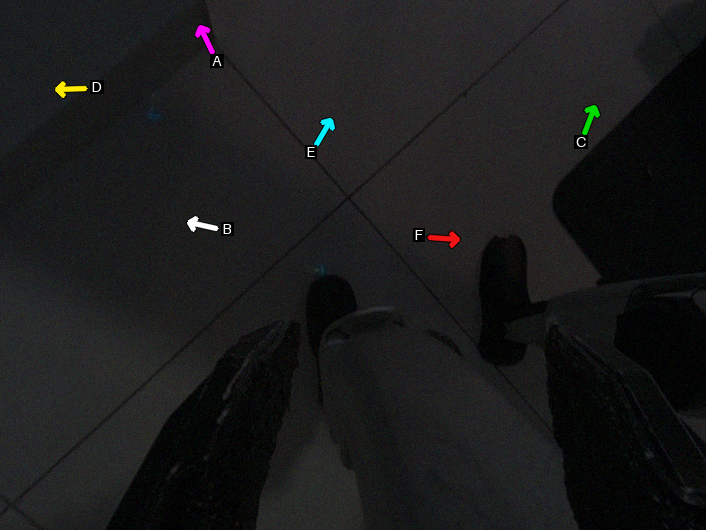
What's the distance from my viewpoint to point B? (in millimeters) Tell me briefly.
Close to 604 mm.
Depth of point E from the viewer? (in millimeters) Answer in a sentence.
It's roughly 632 mm from the lens.
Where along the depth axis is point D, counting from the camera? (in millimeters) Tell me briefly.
Roughly 444 mm from the viewpoint.
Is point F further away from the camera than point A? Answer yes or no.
yes
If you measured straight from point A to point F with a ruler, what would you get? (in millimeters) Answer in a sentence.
It comes to 442 mm.
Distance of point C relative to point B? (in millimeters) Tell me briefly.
Roughly 637 mm.
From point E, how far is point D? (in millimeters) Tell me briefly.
approx 321 mm
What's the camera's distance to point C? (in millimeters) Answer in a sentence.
That's 708 mm.
